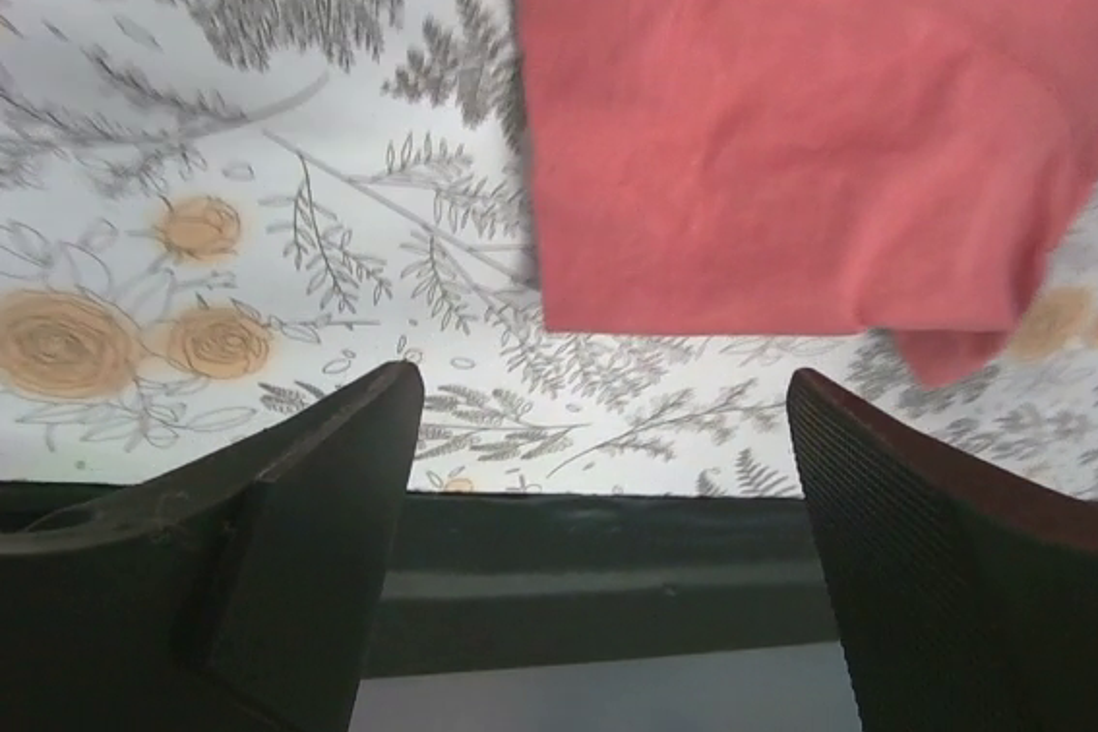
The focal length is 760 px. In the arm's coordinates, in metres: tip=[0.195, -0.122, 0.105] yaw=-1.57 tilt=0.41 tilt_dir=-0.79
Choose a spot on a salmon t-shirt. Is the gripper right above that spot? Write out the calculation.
Salmon t-shirt: at (845, 59)
Where the gripper would land: (511, 188)
Offset right in the image: about 0.100 m
Offset up in the image: about 0.030 m
Image right, in the arm's axes = (cos(yaw), sin(yaw)) = (cos(-1.57), sin(-1.57)) = (0.001, -1.000)
Image up, in the arm's axes = (-sin(yaw), cos(yaw)) = (1.000, 0.001)
Move = offset right * image right + offset up * image up = 0.100 * (0.001, -1.000) + 0.030 * (1.000, 0.001) = (0.030, -0.100) m
New position = tip + move = (0.195, -0.122) + (0.030, -0.100) = (0.225, -0.222) m
Length of the move = sqrt(0.030^2 + (-0.100)^2) = 0.104 m
Lined up (within 0.02 m)? 0.104 >= 0.02, so no
